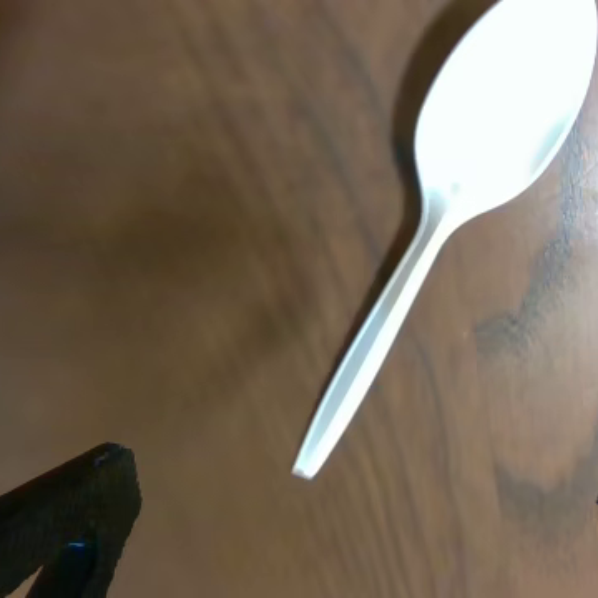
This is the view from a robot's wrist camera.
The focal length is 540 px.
the spoon at pixel 509,88 in-plane end effector correction (m):
right by 0.04; up by 0.06
gripper advance to level with the spoon at pixel 509,88 (m):
0.08
